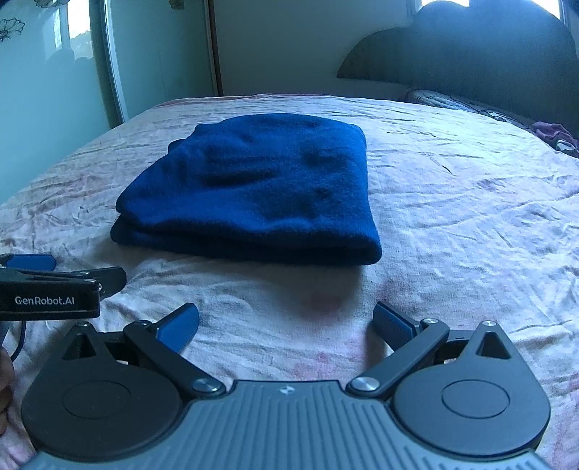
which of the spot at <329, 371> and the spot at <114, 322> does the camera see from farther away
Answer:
the spot at <114, 322>
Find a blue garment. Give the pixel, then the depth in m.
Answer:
<261, 188>, 0.21 meters
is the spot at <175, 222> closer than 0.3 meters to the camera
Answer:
yes
